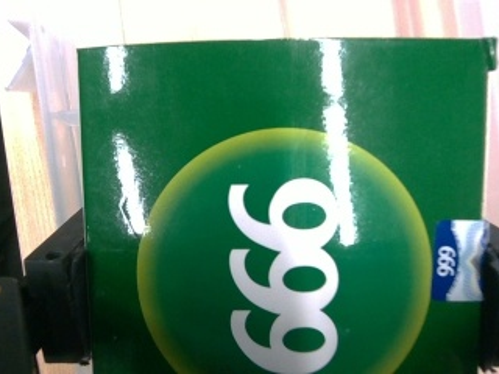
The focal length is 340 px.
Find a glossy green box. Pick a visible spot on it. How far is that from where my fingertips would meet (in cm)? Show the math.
Where the fingertips would meet: at (263, 206), depth: about 11.2 cm
Glossy green box: at (284, 153), depth: about 6.3 cm
Forward = object depth - fingertip depth = 6.3 - 11.2 = -4.9 cm
Right of the fingertips: about 0.0 cm
Down from the fingertips: about -1.3 cm
Distance = sqrt(forward^2 + right^2 + down^2) = sqrt((-4.9)^2 + 0.0^2 + (-1.3)^2) = 5.1 cm
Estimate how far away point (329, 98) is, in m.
0.062
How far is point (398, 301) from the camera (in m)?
0.067
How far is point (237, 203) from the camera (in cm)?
6.5
